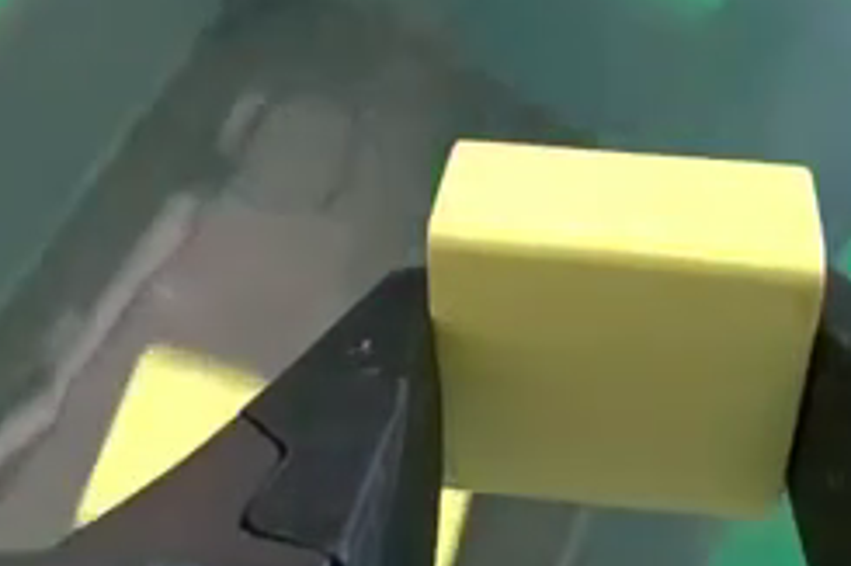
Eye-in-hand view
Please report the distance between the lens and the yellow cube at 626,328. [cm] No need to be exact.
9 centimeters
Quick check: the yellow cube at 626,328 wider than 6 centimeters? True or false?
false
